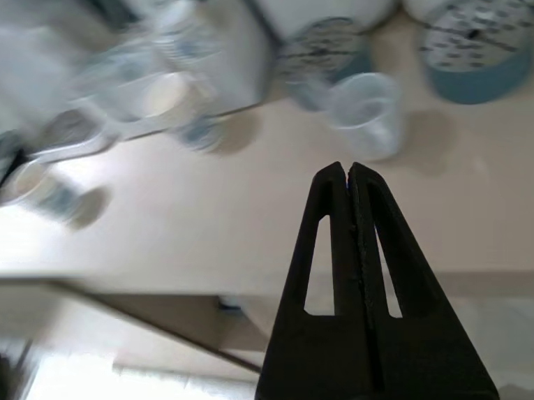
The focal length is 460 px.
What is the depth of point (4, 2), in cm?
64.8
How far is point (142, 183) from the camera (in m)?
0.698
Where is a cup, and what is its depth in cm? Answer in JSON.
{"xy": [365, 113], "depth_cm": 48.2}
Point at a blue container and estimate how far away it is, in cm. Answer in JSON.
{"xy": [477, 38], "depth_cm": 47.6}
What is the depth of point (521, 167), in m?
0.432
